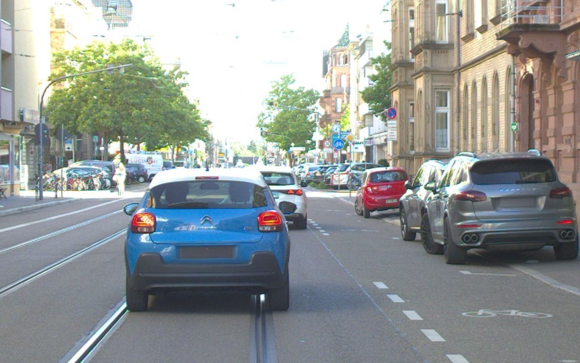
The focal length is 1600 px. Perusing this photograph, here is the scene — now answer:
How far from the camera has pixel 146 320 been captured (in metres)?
15.7

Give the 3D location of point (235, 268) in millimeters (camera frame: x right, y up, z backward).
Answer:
(-528, -844, -15636)

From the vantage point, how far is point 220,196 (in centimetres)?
1590

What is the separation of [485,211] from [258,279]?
882 cm

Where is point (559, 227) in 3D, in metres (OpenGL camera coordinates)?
(3.98, -0.68, -23.64)

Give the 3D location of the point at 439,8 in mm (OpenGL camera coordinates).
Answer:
(5036, 5793, -53995)

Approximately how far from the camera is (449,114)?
54098 mm

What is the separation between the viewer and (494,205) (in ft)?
77.8

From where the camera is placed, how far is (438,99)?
54038 mm

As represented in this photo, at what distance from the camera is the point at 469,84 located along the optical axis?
53917 mm

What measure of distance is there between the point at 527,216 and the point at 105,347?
11.4 metres

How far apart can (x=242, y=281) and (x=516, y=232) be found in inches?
349

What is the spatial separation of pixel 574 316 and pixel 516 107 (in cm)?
2825

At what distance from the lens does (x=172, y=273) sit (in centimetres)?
1558

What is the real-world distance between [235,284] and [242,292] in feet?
2.42

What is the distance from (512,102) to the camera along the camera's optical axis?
4573 cm

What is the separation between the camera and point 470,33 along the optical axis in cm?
5352

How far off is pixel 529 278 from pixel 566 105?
617 inches
